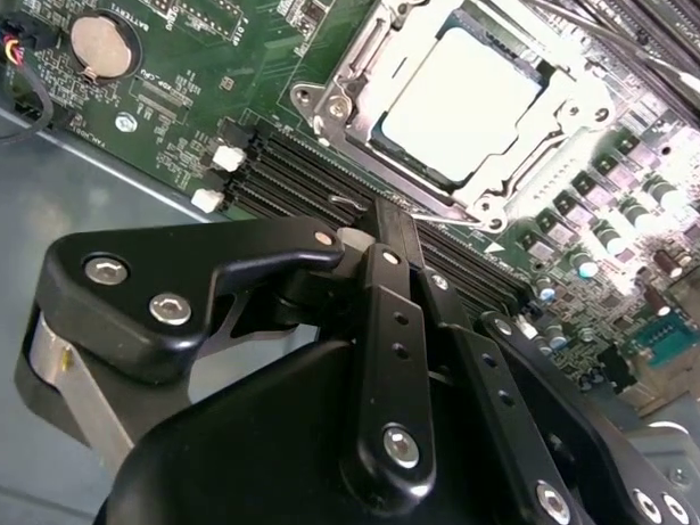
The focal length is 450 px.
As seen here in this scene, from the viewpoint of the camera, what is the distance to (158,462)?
0.054 m

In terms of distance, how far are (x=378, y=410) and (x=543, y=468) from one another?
28mm

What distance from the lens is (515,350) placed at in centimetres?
10.9

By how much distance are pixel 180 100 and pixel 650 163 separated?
0.180 meters

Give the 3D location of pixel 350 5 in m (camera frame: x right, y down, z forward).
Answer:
(0.000, -0.085, 0.146)

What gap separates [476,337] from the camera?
0.099 meters

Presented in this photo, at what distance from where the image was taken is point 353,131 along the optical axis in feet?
0.536

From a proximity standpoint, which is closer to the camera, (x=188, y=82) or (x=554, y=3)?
(x=554, y=3)

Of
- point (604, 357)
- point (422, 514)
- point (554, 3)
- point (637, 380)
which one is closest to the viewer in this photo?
point (422, 514)

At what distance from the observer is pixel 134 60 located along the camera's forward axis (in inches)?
6.16

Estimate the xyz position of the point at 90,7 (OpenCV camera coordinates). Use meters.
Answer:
(-0.088, -0.086, 0.150)

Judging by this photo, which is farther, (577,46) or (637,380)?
(637,380)

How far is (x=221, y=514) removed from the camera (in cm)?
5.2

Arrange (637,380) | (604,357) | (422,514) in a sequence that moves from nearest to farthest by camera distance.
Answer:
(422,514) < (637,380) < (604,357)

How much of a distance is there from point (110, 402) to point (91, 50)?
0.138 meters

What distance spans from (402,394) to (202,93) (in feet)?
0.457

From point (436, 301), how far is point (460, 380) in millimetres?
28

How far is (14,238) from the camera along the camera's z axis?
0.133m

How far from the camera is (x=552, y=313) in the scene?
218mm

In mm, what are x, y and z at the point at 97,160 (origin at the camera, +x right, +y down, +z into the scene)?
(-99, -40, 175)

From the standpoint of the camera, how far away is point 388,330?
3.40 inches

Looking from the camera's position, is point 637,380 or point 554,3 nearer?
point 554,3
